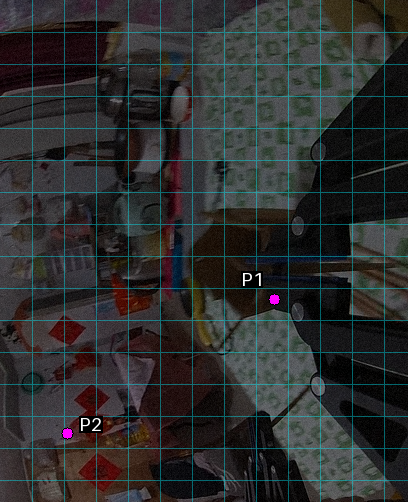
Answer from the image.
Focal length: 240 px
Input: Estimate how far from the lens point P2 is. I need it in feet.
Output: 5.3 ft.
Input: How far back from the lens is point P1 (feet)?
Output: 0.3 ft.
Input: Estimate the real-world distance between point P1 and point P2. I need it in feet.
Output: 9.3 ft.
